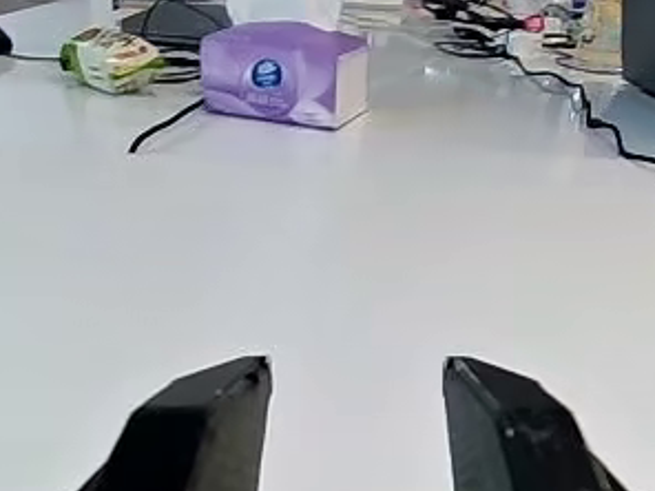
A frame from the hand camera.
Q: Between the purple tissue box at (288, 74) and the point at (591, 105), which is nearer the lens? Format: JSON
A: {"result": "purple tissue box at (288, 74)"}
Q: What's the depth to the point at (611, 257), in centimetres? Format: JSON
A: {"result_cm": 38.7}
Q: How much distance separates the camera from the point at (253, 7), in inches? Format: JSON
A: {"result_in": 25.7}
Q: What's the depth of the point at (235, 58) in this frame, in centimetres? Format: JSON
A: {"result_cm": 61.2}
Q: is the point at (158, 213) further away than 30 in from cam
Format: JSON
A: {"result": false}
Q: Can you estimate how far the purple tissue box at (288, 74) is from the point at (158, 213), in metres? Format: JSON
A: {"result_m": 0.232}
